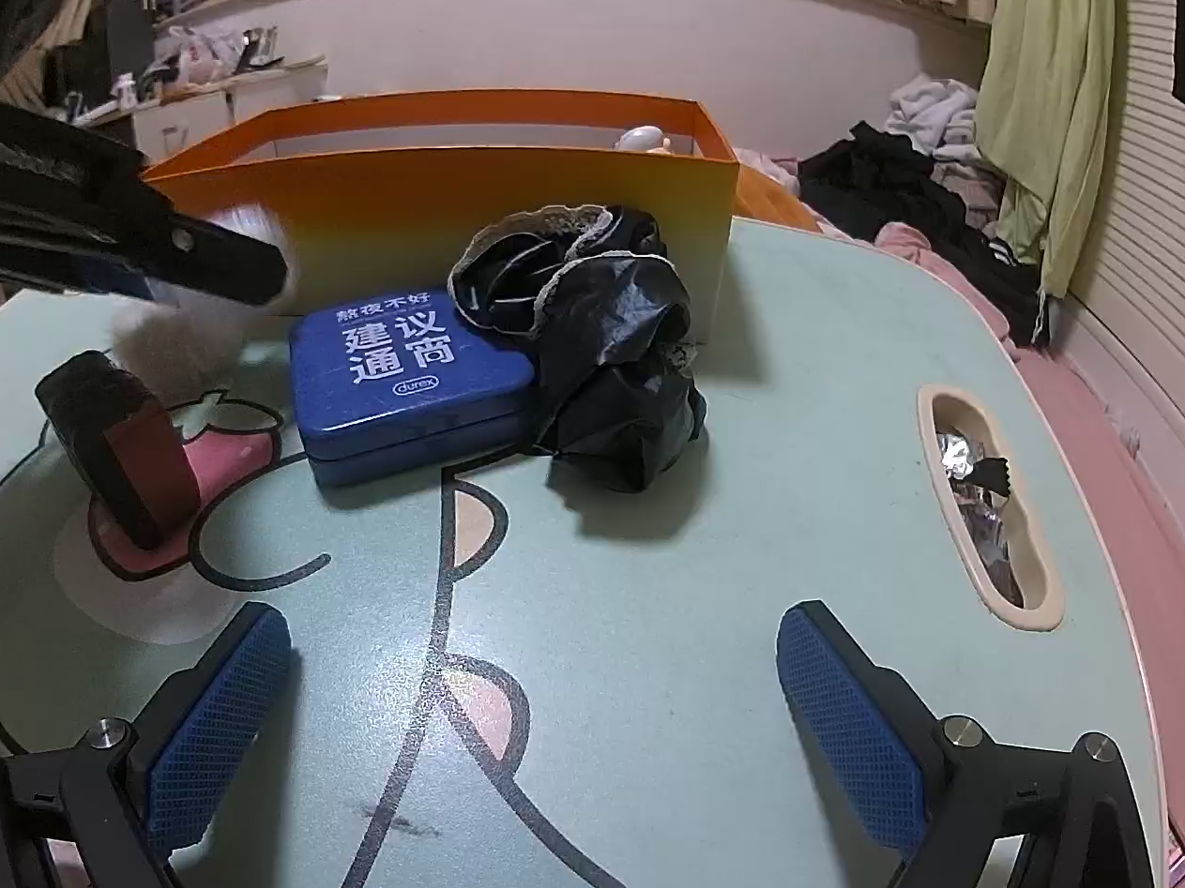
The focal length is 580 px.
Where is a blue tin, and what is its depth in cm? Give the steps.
Location: (401, 386)
Edges: (295, 407), (522, 354)
Size in pixels = √((522 − 295)² + (407 − 354)²) = 233 px
Actual size ≈ 6.4 cm
Depth = focal length × actual size / size in pixels = 580 × 6.4 / 233 = 15.9 cm
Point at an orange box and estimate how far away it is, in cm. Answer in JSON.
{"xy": [380, 192], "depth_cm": 17.3}
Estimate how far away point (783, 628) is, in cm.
10.7
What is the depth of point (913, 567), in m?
0.127
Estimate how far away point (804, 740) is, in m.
0.097
